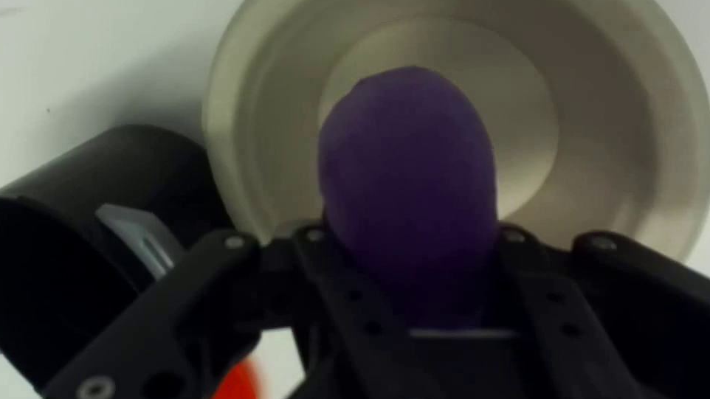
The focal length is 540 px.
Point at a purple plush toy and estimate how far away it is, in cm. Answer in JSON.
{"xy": [404, 153], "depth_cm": 12.5}
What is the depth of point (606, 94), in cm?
15.8
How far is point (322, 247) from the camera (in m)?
0.122
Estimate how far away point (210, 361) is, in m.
0.117
